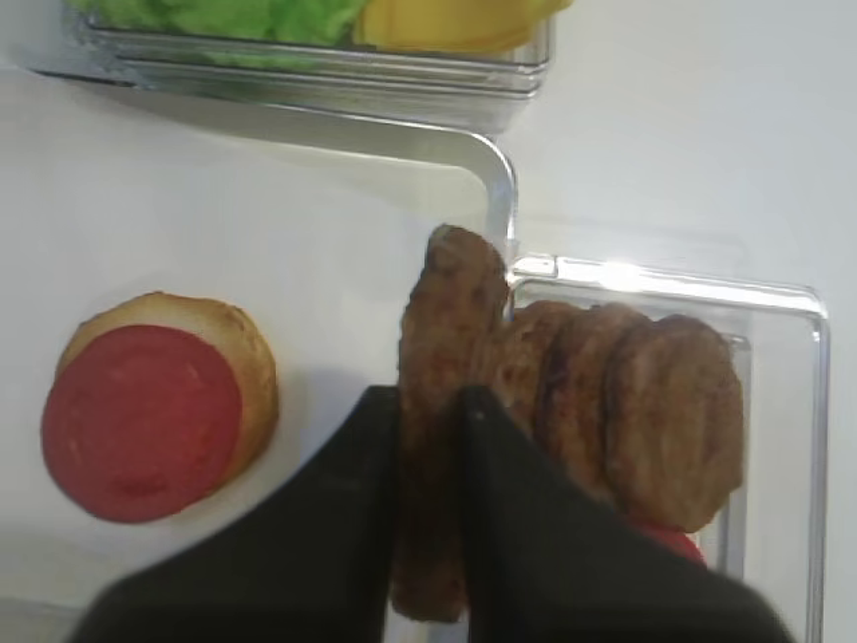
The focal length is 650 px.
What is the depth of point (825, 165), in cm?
33.3
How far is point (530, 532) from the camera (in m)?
0.070
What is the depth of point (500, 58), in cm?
27.3
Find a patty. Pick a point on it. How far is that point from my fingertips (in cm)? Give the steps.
Where the fingertips would meet: at (429, 435), depth ≈ 12.2 cm
Patty: at (674, 434), depth ≈ 25.6 cm
Ahead = object depth − fingertip depth = 25.6 − 12.2 = 13.4 cm
Right of the fingertips ≈ 9.5 cm
Down from the fingertips ≈ 2.7 cm
Distance = √(ahead² + right² + down²) = √(13.4² + 9.5² + 2.7²) = 16.6 cm
